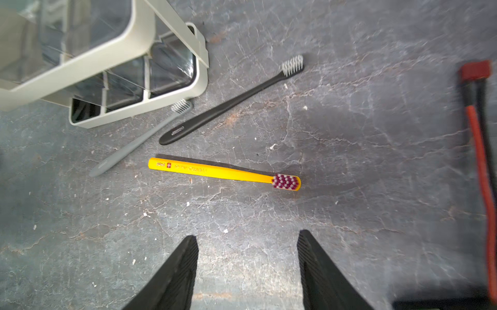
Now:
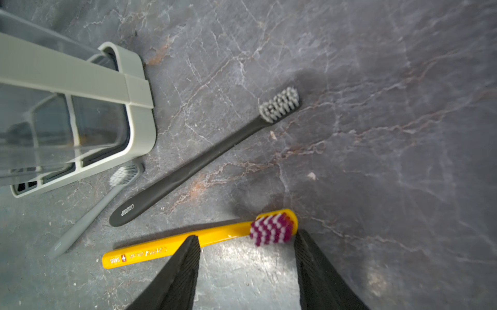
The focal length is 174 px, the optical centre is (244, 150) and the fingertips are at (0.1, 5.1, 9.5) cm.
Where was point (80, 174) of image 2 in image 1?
[143, 106]
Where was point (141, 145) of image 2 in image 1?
[198, 88]
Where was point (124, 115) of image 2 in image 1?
[193, 63]
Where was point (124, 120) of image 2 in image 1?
[193, 66]
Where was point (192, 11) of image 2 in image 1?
[245, 15]
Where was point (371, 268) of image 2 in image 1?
[332, 155]
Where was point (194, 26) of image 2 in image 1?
[245, 24]
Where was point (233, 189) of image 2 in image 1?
[257, 117]
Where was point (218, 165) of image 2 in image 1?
[248, 103]
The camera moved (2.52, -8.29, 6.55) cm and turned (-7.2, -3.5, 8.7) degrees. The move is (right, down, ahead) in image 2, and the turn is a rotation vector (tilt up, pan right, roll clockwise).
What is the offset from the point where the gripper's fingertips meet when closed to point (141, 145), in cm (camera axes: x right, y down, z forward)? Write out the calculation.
In image 1: (198, 88)
Lens distortion: small
With the camera's turn undone = (198, 88) rotated by (7.2, 3.5, -8.7) degrees = (196, 71)
Shift in y = 71 - 145 = -74 px
Pixels from centre = 71 - 150 = -79 px
Depth = (focal length · move down - pixels from centre · move ahead) / shift = (174 · (-8.29) - (-79) · 6.55) / (-74) = (-1442.46 - (-517.45)) / (-74) = -925.01 / (-74) = 12.5 cm
Right of the camera = (x - centre x) · depth / focal length = (141 - 244) · 12.5 / 174 = -7.4 cm
Down from the camera = (y - centre y) · depth / focal length = (145 - 150) · 12.5 / 174 = -0.4 cm
From the fingertips = (right, down, depth) - fingertips = (-7.4, -0.4, 12.5) - (0.1, 5.1, 9.5) = (-7.5, -5.5, 3.0) cm
Between the fingers? no
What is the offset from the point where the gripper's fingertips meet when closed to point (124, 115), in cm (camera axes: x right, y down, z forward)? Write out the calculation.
In image 1: (193, 63)
Lens distortion: small, but non-square pixels can throw off triangulation
Depth by eye ≈ 12.6 cm
Right of the camera ≈ -8.7 cm
Down from the camera ≈ -2.3 cm
From the fingertips = (right, down, depth) - fingertips = (-8.7, -2.3, 12.6) - (0.1, 5.1, 9.5) = (-8.8, -7.4, 3.1) cm
Between the fingers? no
